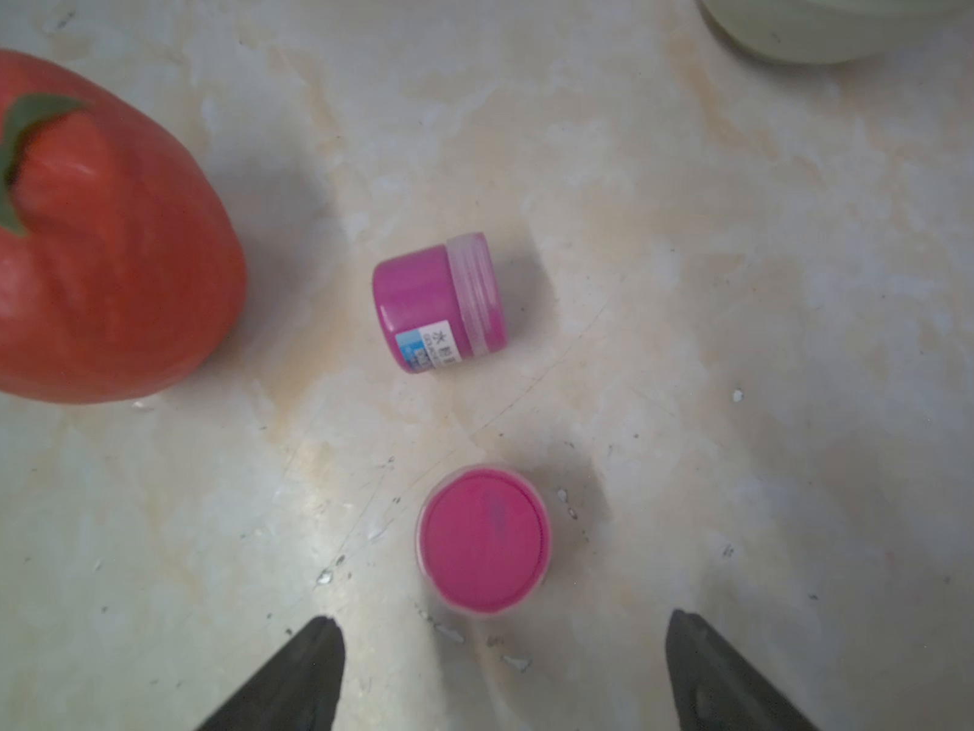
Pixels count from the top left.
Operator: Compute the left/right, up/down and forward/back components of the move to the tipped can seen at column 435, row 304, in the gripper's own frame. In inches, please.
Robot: left 0.8in, up 2.2in, forward 1.8in
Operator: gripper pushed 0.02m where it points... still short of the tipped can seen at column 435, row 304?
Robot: yes
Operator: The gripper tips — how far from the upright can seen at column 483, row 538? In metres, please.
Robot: around 0.018m
